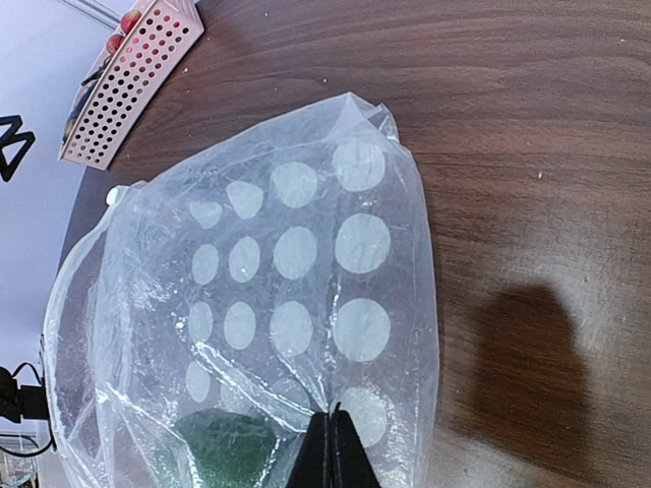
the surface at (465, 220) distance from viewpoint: 141 mm
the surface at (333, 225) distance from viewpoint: 166 mm
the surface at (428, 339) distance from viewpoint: 134 mm
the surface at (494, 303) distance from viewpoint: 126 mm
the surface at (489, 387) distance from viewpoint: 118 mm
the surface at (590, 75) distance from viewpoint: 117 mm
